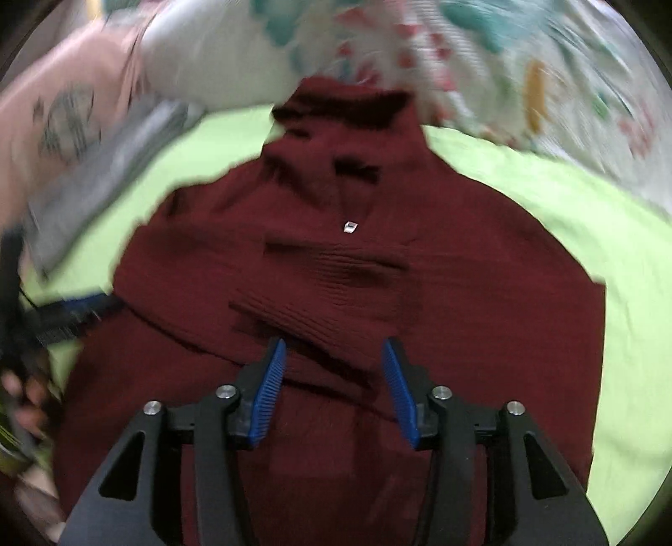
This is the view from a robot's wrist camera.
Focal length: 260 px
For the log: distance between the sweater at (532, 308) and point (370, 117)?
Around 0.297 m, point to point.

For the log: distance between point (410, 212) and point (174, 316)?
Around 0.222 m, point to point.

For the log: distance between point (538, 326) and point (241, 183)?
Around 0.321 m, point to point.

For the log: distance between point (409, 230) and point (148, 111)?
Around 0.672 m, point to point.

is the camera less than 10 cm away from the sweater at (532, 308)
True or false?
False.

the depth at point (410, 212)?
0.223 m, roughly.

